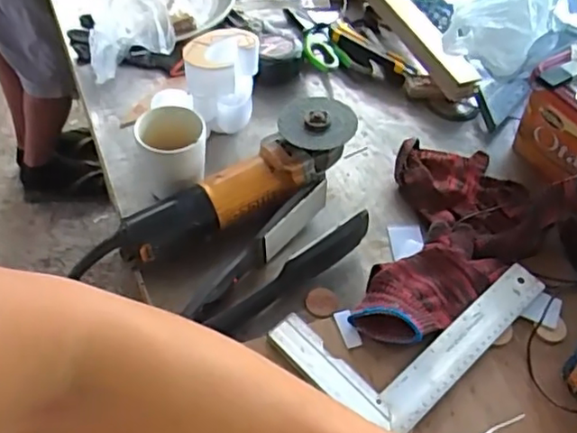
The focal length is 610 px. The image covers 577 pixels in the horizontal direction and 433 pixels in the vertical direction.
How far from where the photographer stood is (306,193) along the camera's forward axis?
2.139 ft

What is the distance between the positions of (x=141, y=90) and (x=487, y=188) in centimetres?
46.8

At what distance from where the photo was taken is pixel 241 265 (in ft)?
2.02

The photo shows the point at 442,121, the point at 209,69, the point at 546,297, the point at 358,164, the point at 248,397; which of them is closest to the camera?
the point at 248,397

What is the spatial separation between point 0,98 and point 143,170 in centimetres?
124.7

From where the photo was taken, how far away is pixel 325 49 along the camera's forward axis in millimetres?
872

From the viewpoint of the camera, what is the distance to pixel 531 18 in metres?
0.65

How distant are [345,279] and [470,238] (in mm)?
151

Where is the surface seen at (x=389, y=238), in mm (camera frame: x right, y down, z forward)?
(117, 25, 693)

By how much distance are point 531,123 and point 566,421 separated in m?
0.38

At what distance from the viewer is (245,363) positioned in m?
0.33

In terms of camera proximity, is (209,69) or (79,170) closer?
(209,69)

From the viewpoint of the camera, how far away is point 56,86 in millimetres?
1349

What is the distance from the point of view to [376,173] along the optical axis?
2.514ft

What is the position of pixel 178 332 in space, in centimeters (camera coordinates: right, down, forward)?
(-5.5, 5.8, 30.8)

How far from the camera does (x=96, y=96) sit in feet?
2.72

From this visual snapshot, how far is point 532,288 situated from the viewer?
62.4cm

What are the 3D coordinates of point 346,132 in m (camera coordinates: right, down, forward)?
(0.064, -0.093, 0.665)

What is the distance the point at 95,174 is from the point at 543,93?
1.23 metres

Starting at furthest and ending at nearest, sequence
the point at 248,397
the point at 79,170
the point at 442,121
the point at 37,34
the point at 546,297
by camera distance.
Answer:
the point at 79,170 > the point at 37,34 > the point at 442,121 > the point at 546,297 > the point at 248,397

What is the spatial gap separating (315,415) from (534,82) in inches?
20.33

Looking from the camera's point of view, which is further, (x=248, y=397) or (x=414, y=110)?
(x=414, y=110)

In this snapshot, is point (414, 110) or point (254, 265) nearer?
point (254, 265)
